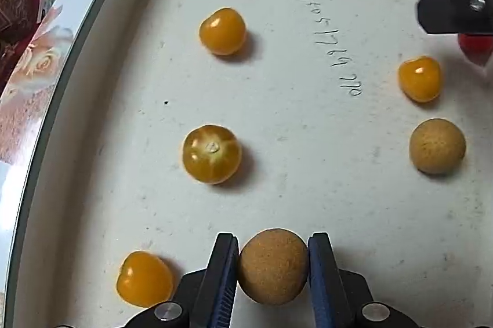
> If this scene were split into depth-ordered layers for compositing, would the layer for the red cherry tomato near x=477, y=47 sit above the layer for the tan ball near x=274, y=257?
No
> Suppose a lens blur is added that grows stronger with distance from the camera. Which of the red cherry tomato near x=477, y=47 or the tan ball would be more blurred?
The red cherry tomato
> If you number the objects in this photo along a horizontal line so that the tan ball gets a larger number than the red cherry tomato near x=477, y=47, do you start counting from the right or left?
Right
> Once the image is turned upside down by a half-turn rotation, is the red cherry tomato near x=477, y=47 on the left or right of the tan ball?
Left
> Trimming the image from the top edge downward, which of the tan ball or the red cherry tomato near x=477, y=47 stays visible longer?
The tan ball
